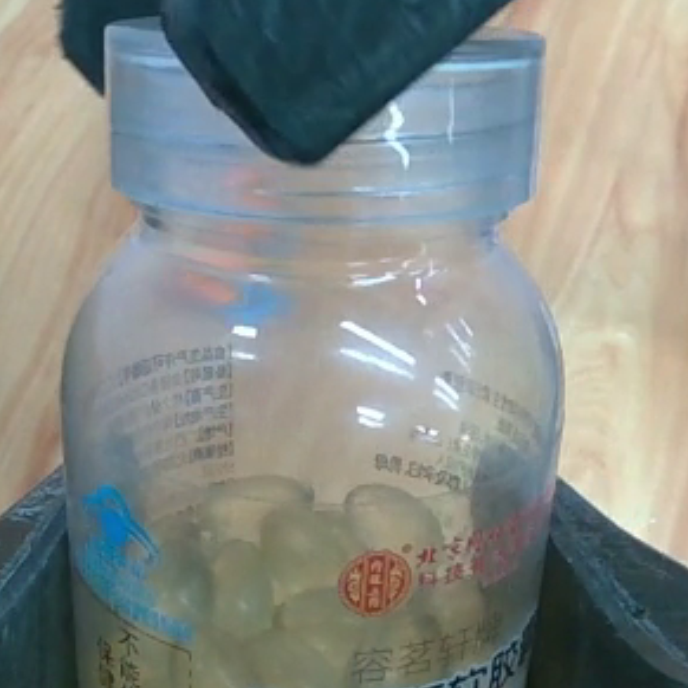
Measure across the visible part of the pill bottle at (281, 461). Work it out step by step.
Actual size ≈ 4.5 cm
Edges: (67, 461), (554, 461)
Size in the image = 554 - 67 = 487 px
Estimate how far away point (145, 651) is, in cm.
9.2
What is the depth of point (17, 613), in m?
0.087
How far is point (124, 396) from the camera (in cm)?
8.7
